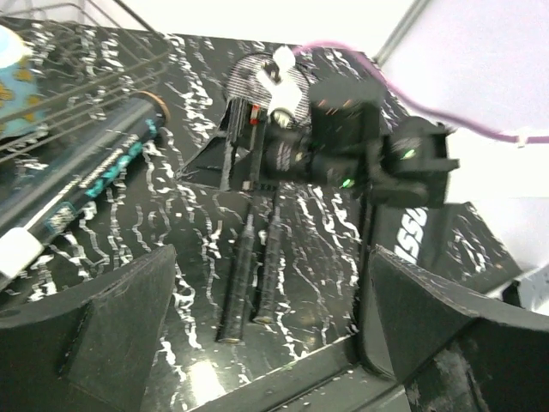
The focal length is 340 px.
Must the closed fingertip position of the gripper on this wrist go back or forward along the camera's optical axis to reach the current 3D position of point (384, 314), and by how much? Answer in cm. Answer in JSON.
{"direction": "back", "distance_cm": 2.1}

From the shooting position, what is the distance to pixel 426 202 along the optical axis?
0.333 m

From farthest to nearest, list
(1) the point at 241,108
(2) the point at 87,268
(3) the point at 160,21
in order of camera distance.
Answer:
1. (3) the point at 160,21
2. (2) the point at 87,268
3. (1) the point at 241,108

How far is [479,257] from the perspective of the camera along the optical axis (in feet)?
2.382

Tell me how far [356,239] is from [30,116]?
0.544m

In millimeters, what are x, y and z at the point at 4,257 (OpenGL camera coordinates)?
(-289, -51, -352)

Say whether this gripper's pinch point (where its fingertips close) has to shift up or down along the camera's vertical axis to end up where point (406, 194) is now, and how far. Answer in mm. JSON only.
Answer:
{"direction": "up", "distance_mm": 34}

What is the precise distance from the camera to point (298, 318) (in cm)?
50.1

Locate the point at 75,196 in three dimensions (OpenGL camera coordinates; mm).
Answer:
(-252, 15, -418)

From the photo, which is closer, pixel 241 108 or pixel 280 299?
pixel 241 108

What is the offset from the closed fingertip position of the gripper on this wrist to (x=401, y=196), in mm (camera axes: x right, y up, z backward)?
(124, 32, -177)

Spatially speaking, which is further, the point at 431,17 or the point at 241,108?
the point at 431,17

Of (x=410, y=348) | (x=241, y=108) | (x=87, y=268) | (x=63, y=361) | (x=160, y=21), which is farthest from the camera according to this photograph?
(x=160, y=21)

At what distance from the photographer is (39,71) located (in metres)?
0.551

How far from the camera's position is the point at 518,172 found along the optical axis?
0.298 metres

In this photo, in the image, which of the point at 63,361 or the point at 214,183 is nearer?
the point at 63,361

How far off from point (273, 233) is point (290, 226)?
0.052m

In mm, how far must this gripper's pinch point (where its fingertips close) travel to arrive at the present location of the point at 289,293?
383

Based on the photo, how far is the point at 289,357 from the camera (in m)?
0.466

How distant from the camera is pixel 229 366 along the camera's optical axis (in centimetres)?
43.3

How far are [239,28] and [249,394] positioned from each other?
761 mm

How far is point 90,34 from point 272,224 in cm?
50.9

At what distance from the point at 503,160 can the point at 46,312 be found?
0.346 metres

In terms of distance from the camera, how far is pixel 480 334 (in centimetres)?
6.8

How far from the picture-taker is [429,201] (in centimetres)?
33.8

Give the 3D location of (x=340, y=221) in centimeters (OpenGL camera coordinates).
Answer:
(12.0, -2.4, -62.7)

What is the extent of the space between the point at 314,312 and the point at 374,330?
0.317 ft
